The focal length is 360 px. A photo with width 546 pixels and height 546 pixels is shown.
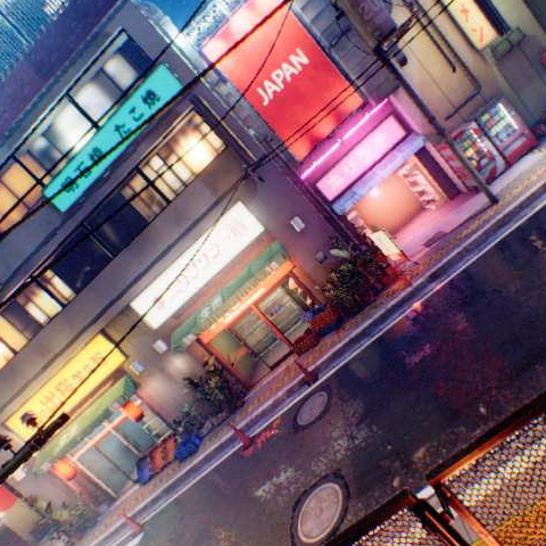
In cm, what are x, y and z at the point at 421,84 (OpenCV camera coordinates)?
(522, -658, 1236)

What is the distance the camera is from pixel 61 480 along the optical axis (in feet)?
49.6

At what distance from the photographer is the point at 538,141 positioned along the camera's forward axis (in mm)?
11888

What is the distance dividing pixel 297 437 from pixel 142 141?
994 cm

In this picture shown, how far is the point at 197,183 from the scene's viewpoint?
39.4 ft

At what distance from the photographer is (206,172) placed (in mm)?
11899

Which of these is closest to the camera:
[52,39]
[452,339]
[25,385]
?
[452,339]

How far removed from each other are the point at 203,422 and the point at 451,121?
564 inches

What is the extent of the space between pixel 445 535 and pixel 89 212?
13.1 meters

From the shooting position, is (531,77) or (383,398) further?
(531,77)

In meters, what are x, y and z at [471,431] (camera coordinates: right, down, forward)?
(3.04, 2.42, 5.39)

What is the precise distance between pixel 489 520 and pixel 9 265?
49.4 ft

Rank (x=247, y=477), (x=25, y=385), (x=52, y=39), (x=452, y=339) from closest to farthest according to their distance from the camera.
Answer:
1. (x=452, y=339)
2. (x=247, y=477)
3. (x=52, y=39)
4. (x=25, y=385)

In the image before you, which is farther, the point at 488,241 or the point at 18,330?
the point at 18,330

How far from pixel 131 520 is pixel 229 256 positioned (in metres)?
8.88

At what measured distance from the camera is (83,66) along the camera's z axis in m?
11.5

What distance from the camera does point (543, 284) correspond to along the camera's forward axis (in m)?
6.66

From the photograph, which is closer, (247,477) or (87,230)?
(247,477)

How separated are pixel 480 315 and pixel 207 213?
28.1 ft

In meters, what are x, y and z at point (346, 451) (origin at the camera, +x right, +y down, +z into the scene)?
(1.49, 3.57, 7.26)

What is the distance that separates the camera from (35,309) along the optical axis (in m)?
14.2

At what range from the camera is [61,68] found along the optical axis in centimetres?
1155

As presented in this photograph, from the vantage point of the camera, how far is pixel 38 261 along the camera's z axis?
42.9ft
